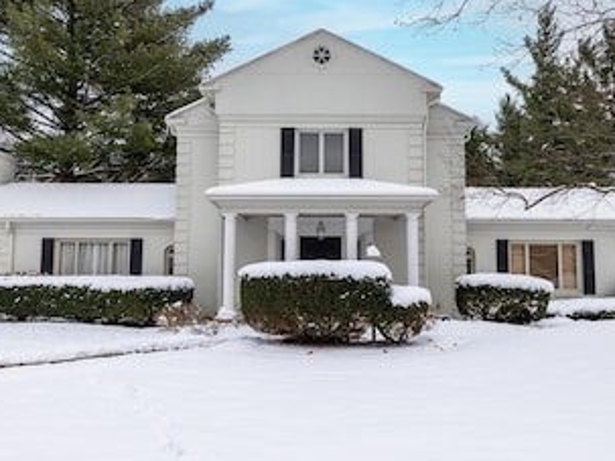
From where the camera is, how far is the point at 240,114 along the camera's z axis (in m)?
16.5

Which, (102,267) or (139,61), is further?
(139,61)

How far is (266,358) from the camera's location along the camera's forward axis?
9.57m

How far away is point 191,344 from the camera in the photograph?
11.2 m

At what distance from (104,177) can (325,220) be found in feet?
36.0

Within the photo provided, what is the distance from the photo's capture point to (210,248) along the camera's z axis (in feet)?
55.2

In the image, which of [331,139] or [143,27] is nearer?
[331,139]

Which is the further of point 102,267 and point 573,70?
point 573,70

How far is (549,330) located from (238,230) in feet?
25.6

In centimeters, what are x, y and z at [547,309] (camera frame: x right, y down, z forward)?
(576, 190, 1540)

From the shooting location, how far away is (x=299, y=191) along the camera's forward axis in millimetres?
14634

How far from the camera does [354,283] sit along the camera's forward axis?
1067 cm

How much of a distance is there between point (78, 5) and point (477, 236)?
15.3 meters

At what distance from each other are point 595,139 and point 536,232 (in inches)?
325

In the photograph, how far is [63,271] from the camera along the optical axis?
17284 millimetres

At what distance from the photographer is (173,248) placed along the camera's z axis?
56.4 ft

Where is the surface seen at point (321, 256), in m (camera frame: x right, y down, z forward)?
(0.38, 0.67, 16.54)

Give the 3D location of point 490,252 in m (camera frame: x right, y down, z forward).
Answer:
(5.08, 0.62, 17.85)

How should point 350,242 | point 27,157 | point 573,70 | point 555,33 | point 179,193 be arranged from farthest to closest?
point 573,70 → point 27,157 → point 179,193 → point 350,242 → point 555,33

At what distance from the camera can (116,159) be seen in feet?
77.1

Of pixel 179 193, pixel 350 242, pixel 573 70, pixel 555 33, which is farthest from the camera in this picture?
pixel 573 70

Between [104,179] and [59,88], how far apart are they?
3527mm

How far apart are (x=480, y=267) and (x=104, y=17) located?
15050 mm
